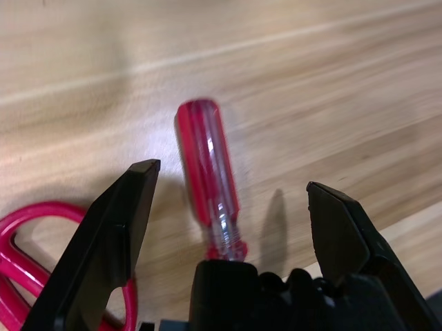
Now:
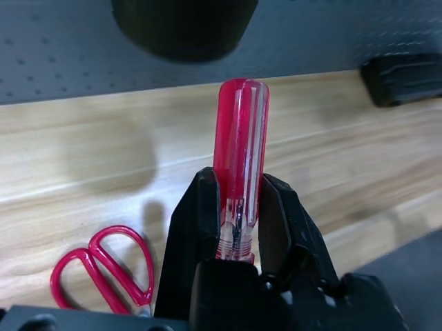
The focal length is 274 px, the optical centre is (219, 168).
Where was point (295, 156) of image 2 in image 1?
[379, 15]
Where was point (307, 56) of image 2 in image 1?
out of view
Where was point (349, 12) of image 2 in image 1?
out of view
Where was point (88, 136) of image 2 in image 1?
out of view
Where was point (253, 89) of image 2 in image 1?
moved
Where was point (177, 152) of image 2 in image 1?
[118, 18]
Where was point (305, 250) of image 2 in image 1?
on the gripper
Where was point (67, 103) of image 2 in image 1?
out of view
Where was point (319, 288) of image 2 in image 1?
on the gripper
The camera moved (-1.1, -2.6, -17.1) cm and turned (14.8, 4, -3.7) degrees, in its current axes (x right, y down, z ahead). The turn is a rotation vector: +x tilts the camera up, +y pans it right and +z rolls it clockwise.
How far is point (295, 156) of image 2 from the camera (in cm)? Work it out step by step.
Same point in image 1: (379, 15)
Lens distortion: small
Without the rotation = (379, 15) rotated by (-14.8, -4, 3.7) degrees = (347, 110)
Shift in x = 347 − 295 = 52 px
Pixels from centre = 347 − 219 = 128 px
Depth = (focal length × move right − pixels from centre × move ahead) / shift = (274 × (-1.1) − 128 × (-17.1)) / 52 = (-301.4 − (-2188.8)) / 52 = 1887.4 / 52 = 36.3 cm
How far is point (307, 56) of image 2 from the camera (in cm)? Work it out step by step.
Same point in image 1: out of view, so can't triangulate
Depth by eye ≈ 38.4 cm
